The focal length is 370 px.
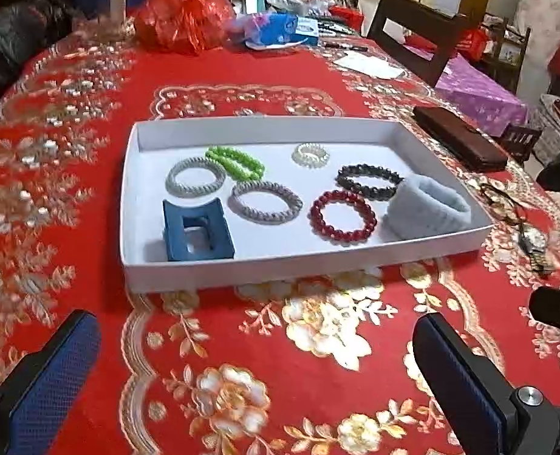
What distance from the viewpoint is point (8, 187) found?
0.322 meters

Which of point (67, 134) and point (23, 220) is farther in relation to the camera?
point (67, 134)

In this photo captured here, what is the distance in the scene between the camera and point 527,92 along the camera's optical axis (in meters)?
2.861

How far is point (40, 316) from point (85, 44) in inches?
28.35

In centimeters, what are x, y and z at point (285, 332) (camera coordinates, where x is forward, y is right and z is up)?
(25.6, 0.5, -7.4)

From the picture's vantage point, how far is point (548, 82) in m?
2.705

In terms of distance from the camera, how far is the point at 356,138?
46.6 cm

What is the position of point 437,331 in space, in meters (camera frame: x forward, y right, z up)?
(0.101, 0.047, -0.031)

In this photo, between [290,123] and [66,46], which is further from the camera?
[66,46]

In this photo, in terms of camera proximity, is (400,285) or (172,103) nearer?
(400,285)

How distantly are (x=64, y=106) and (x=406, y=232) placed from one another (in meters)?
0.486

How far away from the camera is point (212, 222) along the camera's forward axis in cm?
28.7

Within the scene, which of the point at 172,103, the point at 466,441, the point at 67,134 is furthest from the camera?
the point at 172,103

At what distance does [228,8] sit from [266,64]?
0.696 ft

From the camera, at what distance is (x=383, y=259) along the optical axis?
0.999ft

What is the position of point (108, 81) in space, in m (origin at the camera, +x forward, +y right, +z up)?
(0.544, -0.284, 0.244)

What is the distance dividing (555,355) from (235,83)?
0.577m

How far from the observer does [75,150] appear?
15.12 inches

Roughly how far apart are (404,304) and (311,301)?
0.257 ft

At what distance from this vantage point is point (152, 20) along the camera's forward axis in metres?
0.663

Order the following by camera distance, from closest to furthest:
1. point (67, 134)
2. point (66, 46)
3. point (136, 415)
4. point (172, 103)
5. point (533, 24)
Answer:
1. point (136, 415)
2. point (67, 134)
3. point (172, 103)
4. point (66, 46)
5. point (533, 24)

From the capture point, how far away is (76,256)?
0.275 meters

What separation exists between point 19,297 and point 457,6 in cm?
376.3
